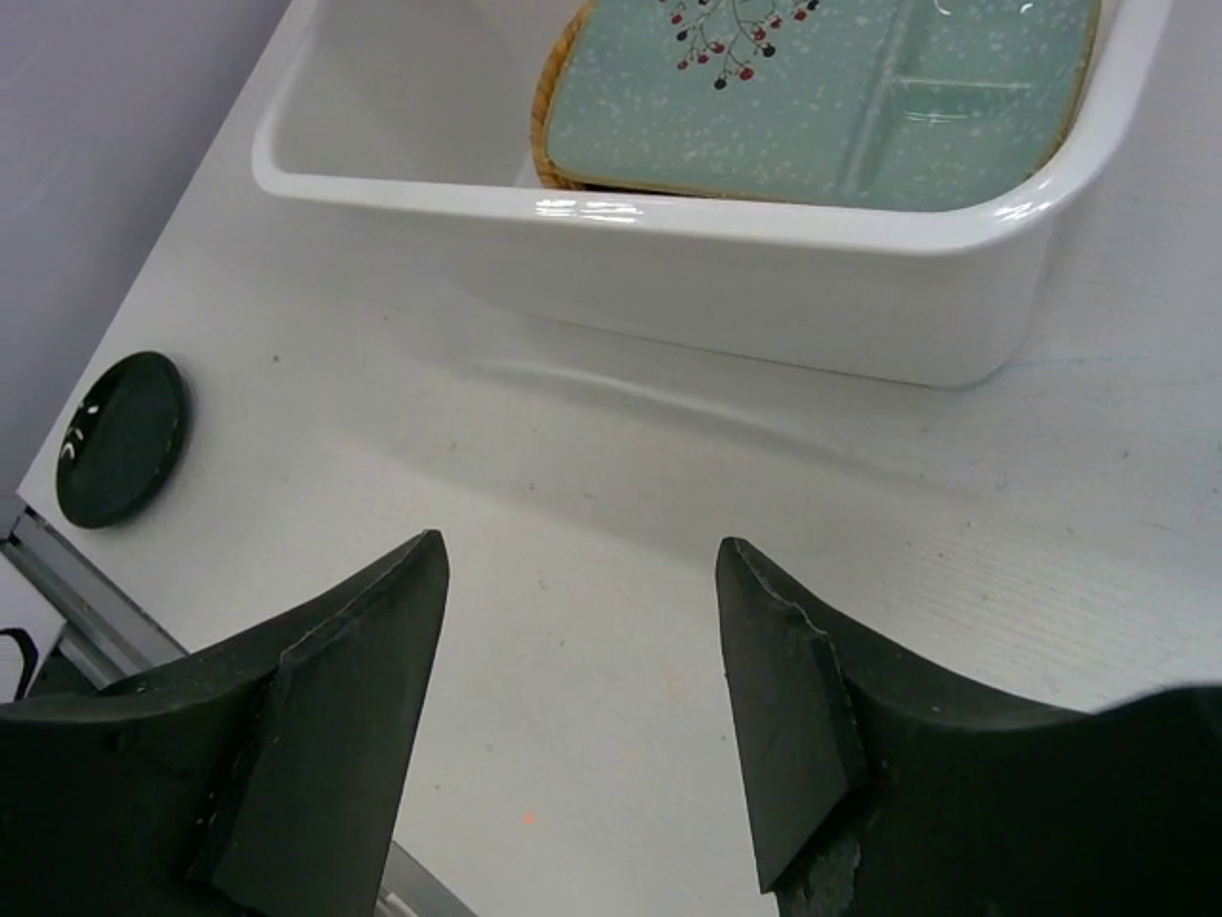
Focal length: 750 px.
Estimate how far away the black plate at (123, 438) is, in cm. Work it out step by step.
Real size: about 14.9 cm
Edge pixels: (74, 522), (173, 363)
Size in pixels = sqrt((173 - 74)^2 + (522 - 363)^2) = 187 px
Depth = focal length * real size / size in pixels = 750 * 14.9 / 187 = 59.8 cm
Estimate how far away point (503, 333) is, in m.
0.470
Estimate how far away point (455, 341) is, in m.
0.486
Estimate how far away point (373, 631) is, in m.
0.105
